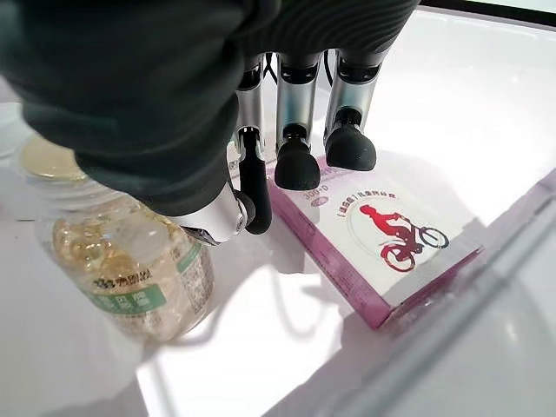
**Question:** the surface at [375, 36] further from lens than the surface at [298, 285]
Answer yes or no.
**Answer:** no

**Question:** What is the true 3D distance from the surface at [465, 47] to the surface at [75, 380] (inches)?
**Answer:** around 14.1 inches

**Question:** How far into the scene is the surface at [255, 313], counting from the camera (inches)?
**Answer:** around 6.4 inches

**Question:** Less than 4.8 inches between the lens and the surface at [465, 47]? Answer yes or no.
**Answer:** no

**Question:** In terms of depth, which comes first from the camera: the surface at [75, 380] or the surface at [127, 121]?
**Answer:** the surface at [127, 121]

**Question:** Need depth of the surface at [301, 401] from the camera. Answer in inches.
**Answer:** around 5.3 inches

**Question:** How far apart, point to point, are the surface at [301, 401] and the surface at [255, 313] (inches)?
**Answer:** around 2.0 inches

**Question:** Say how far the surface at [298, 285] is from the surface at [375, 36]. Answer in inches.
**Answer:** around 5.6 inches

